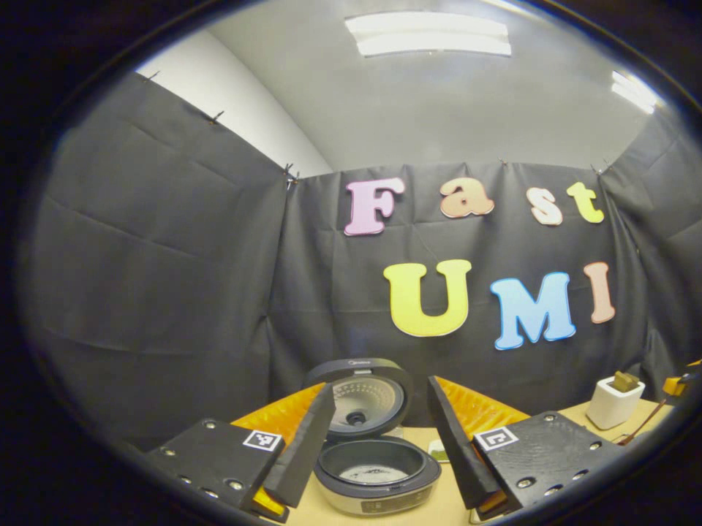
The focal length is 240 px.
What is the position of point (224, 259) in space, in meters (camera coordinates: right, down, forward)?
(-0.556, -0.017, 0.914)

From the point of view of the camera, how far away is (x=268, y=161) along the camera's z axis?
4.186 ft

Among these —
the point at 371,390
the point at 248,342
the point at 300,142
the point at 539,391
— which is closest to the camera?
the point at 371,390

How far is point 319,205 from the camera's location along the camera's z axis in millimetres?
1279

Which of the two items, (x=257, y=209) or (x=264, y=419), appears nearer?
(x=264, y=419)

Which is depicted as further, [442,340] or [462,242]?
[462,242]

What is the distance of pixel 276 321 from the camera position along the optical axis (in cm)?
103.5

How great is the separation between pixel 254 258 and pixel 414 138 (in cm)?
263.8

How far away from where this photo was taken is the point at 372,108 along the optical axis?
7.065ft

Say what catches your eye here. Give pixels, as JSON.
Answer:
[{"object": "rice cooker", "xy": [374, 475]}, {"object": "toaster", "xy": [613, 402]}]

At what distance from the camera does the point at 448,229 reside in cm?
97.4

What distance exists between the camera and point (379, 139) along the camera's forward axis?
2696 mm

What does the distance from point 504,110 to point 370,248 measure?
251.5 cm

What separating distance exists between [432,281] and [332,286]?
0.434 m

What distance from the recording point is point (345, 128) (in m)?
2.570

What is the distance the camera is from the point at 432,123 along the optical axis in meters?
2.202

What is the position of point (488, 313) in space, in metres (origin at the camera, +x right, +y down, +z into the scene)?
(0.529, 0.224, 0.777)

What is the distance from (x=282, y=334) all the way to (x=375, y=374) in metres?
0.720
